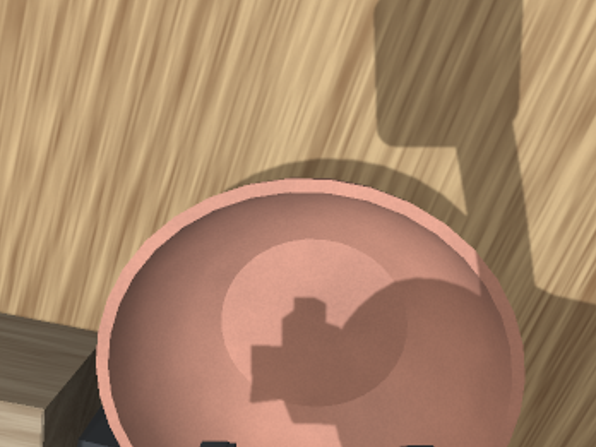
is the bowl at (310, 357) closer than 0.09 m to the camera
no

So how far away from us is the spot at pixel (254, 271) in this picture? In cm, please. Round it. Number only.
16

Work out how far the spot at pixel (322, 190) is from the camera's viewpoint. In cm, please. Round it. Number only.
12

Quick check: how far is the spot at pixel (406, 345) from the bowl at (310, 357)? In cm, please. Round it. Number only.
3

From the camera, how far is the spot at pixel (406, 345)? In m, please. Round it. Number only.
0.17

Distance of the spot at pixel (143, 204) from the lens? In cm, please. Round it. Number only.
17

